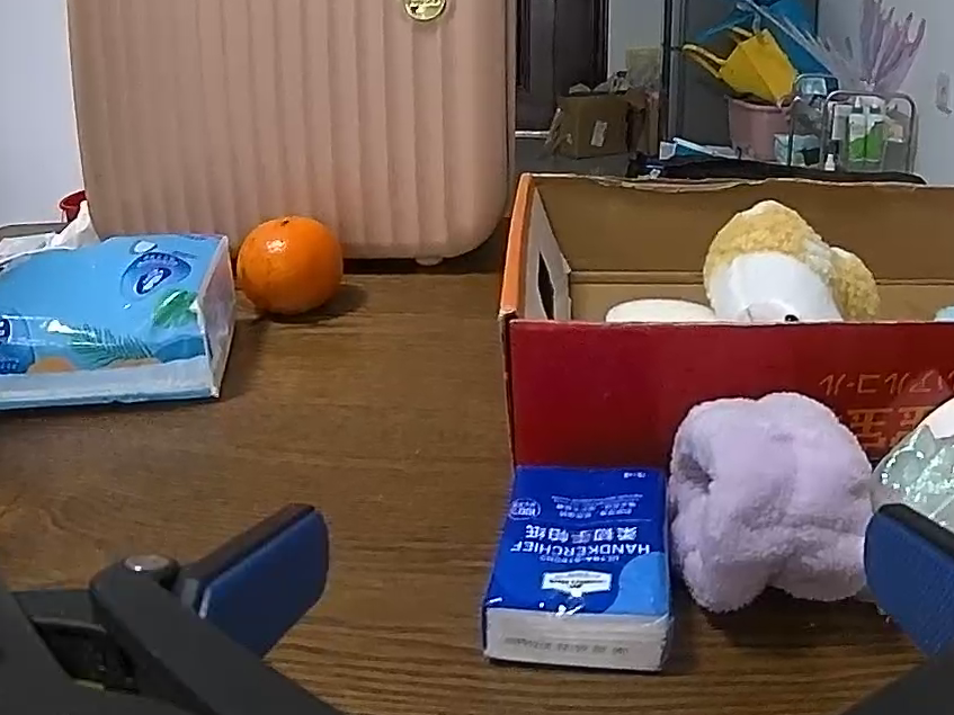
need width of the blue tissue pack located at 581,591 roughly 2.0 in
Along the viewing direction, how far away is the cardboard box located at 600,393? roughly 12.0 in
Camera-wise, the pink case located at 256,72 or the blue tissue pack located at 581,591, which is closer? the blue tissue pack
